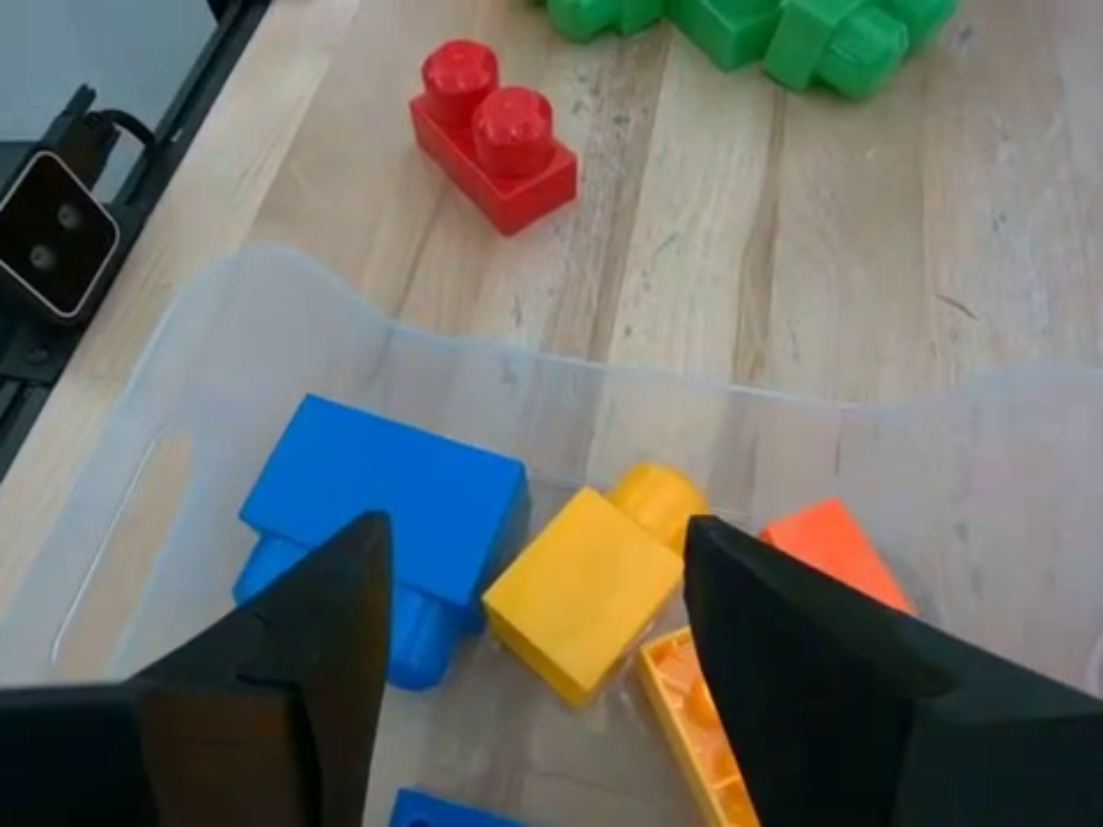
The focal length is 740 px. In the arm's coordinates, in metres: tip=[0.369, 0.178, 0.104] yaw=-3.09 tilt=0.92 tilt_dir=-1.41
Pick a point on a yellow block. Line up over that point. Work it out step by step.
Yellow block: at (598, 584)
Going straight down, the gripper lands at: (566, 650)
Error right in the image ≈ 0.008 m
Error up in the image ≈ 0.015 m
Image right, in the arm's axes = (cos(yaw), sin(yaw)) = (cos(-3.09), sin(-3.09)) = (-0.999, -0.052)
Image up, in the arm's axes = (-sin(yaw), cos(yaw)) = (0.052, -0.999)
Move = error right × image right + error up × image up = 0.008 × (-0.999, -0.052) + 0.015 × (0.052, -0.999) = (-0.007, -0.015) m
Goal = tip + move = (0.369, 0.178) + (-0.007, -0.015) = (0.362, 0.163) m
Length of the move = √((-0.007)² + (-0.015)²) = 0.017 m
Lined up already (within 0.02 m)? 0.017 < 0.02, so yes
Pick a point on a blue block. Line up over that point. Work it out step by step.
Blue block: at (384, 472)
Going straight down, the gripper lands at: (566, 650)
Error right in the image ≈ -0.042 m
Error up in the image ≈ 0.044 m
Image right, in the arm's axes = (cos(yaw), sin(yaw)) = (cos(-3.09), sin(-3.09)) = (-0.999, -0.052)
Image up, in the arm's axes = (-sin(yaw), cos(yaw)) = (0.052, -0.999)
Move = error right × image right + error up × image up = -0.042 × (-0.999, -0.052) + 0.044 × (0.052, -0.999) = (0.044, -0.042) m
Goal = tip + move = (0.369, 0.178) + (0.044, -0.042) = (0.413, 0.136) m
Length of the move = √(0.044² + (-0.042)²) = 0.061 m
Lined up already (within 0.02 m)? 0.061 ≥ 0.02, so no
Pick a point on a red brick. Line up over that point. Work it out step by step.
Red brick: at (495, 134)
Going straight down, the gripper lands at: (566, 650)
Error right in the image ≈ -0.012 m
Error up in the image ≈ 0.161 m
Image right, in the arm's axes = (cos(yaw), sin(yaw)) = (cos(-3.09), sin(-3.09)) = (-0.999, -0.052)
Image up, in the arm's axes = (-sin(yaw), cos(yaw)) = (0.052, -0.999)
Move = error right × image right + error up × image up = -0.012 × (-0.999, -0.052) + 0.161 × (0.052, -0.999) = (0.020, -0.160) m
Goal = tip + move = (0.369, 0.178) + (0.020, -0.160) = (0.389, 0.018) m
Length of the move = √(0.020² + (-0.160)²) = 0.161 m
Lined up already (within 0.02 m)? 0.161 ≥ 0.02, so no
